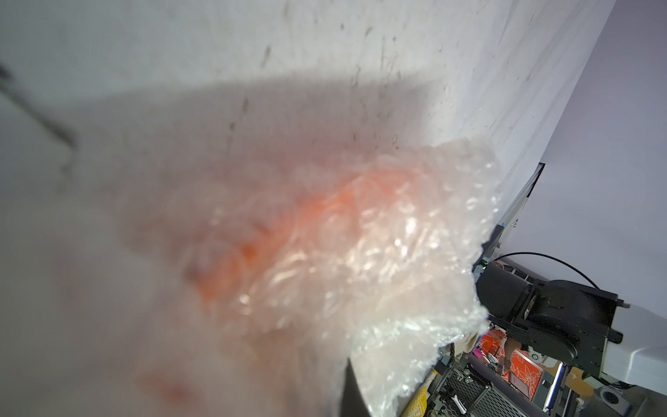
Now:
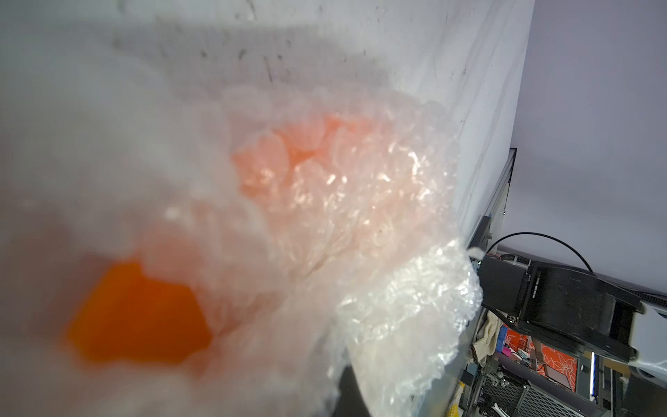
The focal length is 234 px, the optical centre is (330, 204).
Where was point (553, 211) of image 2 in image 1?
[562, 233]
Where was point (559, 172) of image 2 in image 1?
[578, 197]
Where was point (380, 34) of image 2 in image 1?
[467, 36]
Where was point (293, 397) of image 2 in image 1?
moved
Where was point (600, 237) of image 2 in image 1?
[601, 267]
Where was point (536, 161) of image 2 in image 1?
[558, 181]
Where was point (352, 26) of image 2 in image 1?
[447, 26]
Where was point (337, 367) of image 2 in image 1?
moved
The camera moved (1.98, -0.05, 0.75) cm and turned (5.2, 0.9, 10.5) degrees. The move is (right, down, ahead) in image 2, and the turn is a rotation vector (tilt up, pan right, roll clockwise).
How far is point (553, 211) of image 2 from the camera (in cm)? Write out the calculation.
In image 1: (562, 233)
Lens distortion: small
Without the rotation = (562, 233) rotated by (-5.2, -0.9, -10.5) degrees = (560, 212)
Shift in x = 560 - 553 = 7 px, too small to triangulate
Depth: about 51.9 cm
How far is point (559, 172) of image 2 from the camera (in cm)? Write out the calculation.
In image 1: (578, 197)
Lens distortion: small
Without the rotation = (578, 197) rotated by (-5.2, -0.9, -10.5) degrees = (565, 174)
Shift in x = 565 - 559 = 6 px, too small to triangulate
Depth: about 47.3 cm
